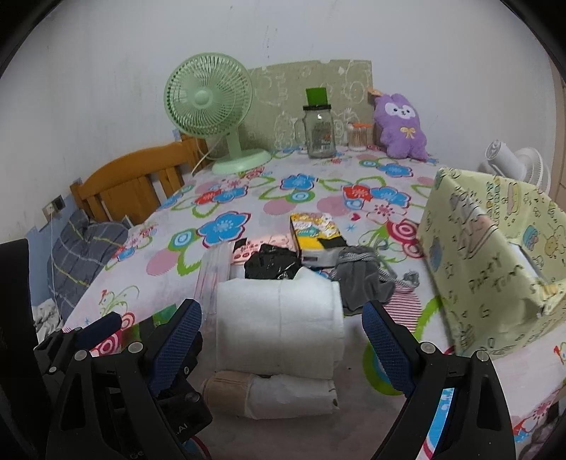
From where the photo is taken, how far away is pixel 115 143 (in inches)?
26.14

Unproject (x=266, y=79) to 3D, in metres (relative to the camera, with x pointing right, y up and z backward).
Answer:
(-0.043, 0.489, -0.520)

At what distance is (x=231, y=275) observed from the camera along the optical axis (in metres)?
0.237

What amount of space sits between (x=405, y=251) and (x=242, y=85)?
446 mm

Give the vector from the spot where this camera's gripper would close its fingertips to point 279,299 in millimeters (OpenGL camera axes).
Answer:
(-2, 0, -9)

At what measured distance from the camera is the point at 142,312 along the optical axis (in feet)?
0.679

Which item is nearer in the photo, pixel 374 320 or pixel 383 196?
pixel 374 320

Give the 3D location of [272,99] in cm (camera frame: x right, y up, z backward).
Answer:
(-2.7, 43.5, -55.8)

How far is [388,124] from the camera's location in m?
0.460

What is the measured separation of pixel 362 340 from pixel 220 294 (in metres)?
0.116

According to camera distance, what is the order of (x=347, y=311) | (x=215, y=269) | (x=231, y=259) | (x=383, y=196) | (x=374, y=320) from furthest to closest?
(x=383, y=196), (x=231, y=259), (x=215, y=269), (x=347, y=311), (x=374, y=320)

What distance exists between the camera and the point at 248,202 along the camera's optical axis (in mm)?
378

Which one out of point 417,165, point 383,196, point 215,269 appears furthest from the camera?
point 417,165

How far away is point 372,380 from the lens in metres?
0.124

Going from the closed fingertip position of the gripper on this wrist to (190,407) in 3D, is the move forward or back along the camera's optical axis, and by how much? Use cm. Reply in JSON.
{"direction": "back", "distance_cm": 5.6}

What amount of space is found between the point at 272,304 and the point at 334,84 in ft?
2.115

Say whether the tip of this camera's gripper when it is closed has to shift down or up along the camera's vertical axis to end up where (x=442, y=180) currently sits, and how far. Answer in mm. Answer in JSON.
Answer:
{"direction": "up", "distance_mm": 91}

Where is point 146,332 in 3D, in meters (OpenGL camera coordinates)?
(-0.119, -0.079, -0.155)

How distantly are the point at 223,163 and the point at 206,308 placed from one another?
1.530 feet

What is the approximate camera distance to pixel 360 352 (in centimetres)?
14.5

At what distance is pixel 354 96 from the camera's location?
51.6cm

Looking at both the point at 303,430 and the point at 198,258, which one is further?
the point at 198,258

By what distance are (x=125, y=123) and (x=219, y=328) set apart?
3.021 feet

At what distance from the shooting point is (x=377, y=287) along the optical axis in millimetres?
159

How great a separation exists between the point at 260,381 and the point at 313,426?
1.96 inches

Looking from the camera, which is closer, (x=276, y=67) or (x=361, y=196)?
(x=361, y=196)

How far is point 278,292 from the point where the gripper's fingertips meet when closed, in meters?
0.013
